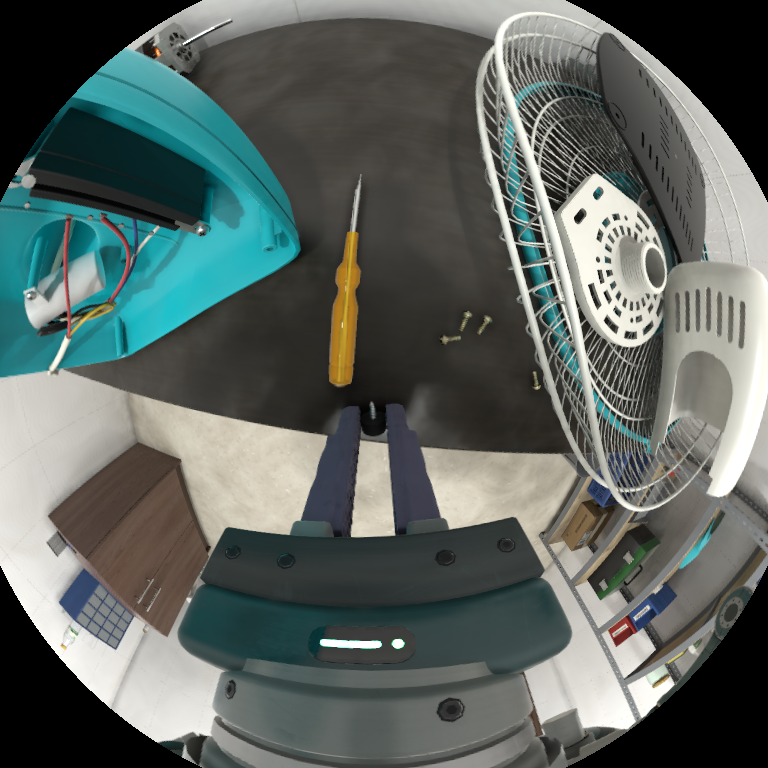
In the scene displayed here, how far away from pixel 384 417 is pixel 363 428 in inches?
0.59

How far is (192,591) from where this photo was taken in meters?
0.926

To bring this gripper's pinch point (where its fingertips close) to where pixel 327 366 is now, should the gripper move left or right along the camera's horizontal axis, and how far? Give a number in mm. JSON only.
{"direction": "left", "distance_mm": 31}

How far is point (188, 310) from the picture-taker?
0.140 m

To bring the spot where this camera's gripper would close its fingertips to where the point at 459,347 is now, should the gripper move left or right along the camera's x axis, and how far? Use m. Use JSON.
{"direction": "right", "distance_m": 0.058}

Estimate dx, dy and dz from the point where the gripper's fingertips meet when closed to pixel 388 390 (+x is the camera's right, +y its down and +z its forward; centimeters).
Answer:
(1.0, -1.7, 0.7)

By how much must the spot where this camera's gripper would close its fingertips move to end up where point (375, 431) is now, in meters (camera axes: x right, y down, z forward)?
(0.002, 0.008, -0.010)

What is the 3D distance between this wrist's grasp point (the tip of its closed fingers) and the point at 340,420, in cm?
2.8

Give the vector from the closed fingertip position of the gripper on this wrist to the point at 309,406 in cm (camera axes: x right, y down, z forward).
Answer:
(-4.6, -0.6, 0.9)

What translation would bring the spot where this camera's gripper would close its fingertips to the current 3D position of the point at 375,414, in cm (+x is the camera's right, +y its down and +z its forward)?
(0.1, -0.2, -0.1)

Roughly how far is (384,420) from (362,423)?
0.045ft

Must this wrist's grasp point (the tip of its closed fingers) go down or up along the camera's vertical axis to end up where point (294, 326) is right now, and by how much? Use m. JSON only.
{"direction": "up", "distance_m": 0.060}

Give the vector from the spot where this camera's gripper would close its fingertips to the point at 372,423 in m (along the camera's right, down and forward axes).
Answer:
(0.000, 0.003, -0.011)

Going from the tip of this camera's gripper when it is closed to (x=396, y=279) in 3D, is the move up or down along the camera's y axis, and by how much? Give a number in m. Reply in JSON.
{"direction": "up", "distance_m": 0.088}

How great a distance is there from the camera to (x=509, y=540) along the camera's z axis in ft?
0.158

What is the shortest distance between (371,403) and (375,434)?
2.0 centimetres

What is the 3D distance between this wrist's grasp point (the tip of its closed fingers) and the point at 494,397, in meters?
0.090

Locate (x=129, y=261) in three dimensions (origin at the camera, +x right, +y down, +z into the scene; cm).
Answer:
(-13.1, -6.3, 7.3)

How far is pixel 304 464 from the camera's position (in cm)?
105.0

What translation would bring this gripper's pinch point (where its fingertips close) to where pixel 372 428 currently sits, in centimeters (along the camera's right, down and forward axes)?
(0.0, 0.6, -1.1)
